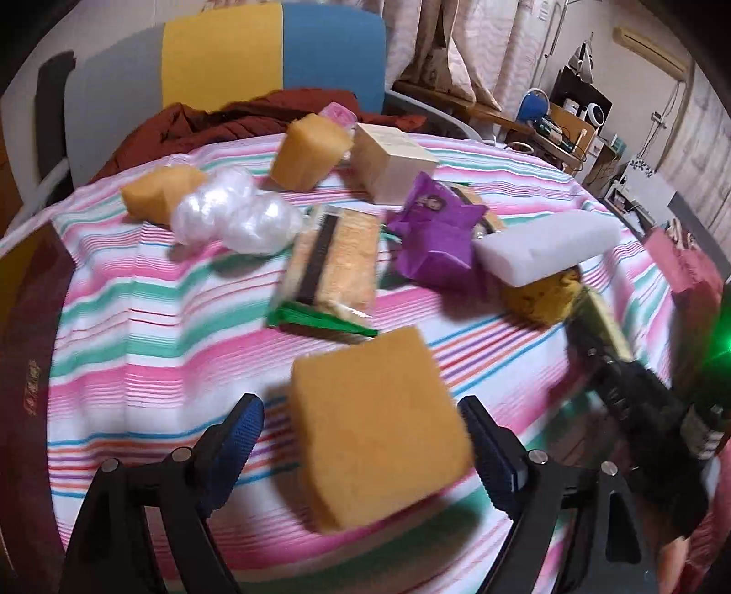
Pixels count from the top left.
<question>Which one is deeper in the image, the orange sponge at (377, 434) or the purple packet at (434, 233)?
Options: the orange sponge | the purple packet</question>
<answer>the purple packet</answer>
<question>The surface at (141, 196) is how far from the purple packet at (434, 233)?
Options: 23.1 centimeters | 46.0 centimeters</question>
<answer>23.1 centimeters</answer>
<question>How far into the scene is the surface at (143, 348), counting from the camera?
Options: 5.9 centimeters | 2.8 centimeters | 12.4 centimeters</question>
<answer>12.4 centimeters</answer>
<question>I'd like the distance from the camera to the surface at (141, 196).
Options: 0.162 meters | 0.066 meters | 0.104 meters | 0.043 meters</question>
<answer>0.162 meters</answer>
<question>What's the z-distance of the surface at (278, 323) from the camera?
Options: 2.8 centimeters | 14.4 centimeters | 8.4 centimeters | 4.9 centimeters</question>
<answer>14.4 centimeters</answer>
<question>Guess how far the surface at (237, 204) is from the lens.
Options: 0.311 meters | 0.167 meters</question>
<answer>0.167 meters</answer>
